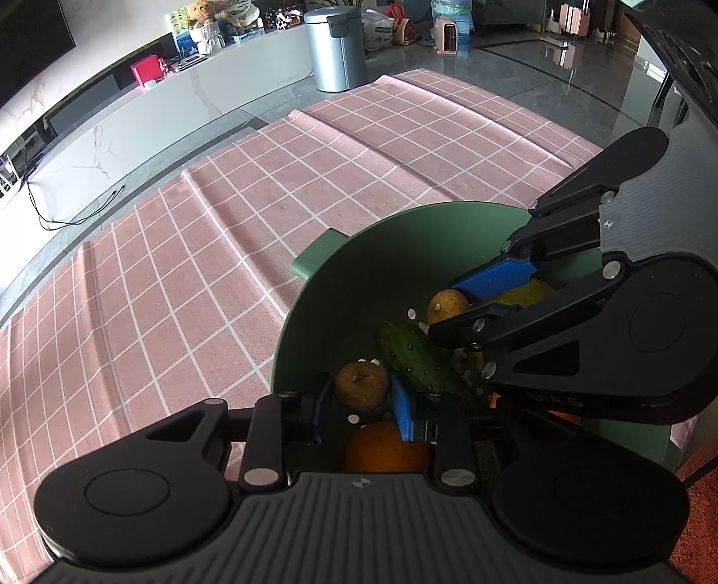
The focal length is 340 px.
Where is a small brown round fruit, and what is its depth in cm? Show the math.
Location: (362, 386)
Edge pixels: (361, 362), (361, 414)
Apparent size = 414 - 362 = 52 px
True size ~ 2.4 cm
Depth = focal length * true size / apparent size = 340 * 2.4 / 52 = 15.7 cm
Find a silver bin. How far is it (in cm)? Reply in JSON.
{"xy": [336, 48], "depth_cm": 111.1}
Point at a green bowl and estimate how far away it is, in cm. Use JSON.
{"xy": [403, 252], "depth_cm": 18.9}
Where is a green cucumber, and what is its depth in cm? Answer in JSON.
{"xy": [412, 355], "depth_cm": 18.2}
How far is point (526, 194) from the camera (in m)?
0.290
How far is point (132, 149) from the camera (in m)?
1.100
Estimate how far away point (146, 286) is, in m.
0.272
